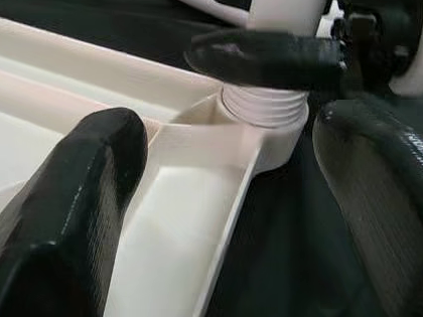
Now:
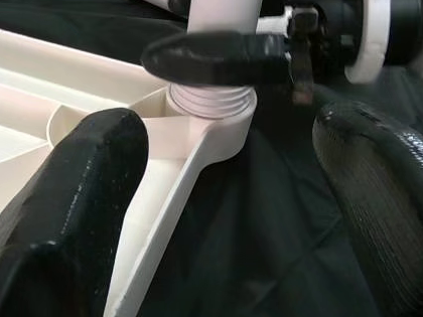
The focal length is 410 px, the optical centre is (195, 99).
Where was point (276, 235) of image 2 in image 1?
[336, 255]
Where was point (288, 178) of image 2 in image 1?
hidden
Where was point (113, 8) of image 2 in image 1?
[155, 11]
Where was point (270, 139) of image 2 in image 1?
hidden
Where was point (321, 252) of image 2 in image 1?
hidden
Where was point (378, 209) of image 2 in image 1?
on the gripper
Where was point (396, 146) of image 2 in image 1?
on the gripper
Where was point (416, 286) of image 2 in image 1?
on the gripper
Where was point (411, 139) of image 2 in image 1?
on the gripper
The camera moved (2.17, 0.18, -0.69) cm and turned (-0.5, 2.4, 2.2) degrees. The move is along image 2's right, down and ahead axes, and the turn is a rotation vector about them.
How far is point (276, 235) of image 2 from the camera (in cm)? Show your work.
In image 1: (336, 255)
Lens distortion: small
Corrected for the turn = (336, 255) rotated by (0.5, -2.4, -2.2) degrees = (322, 244)
Disparity in x = 322 - 276 = 46 px
Pixels from centre = 322 - 195 = 127 px
Depth = (focal length * move right - pixels from centre * move ahead) / disparity = (410 * 2.17 - 127 * (-0.69)) / 46 = (889.7 - (-87.63)) / 46 = 977.33 / 46 = 21.2 cm
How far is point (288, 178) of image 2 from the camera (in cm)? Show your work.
In image 1: hidden, so can't triangulate
Depth by eye ≈ 23.8 cm
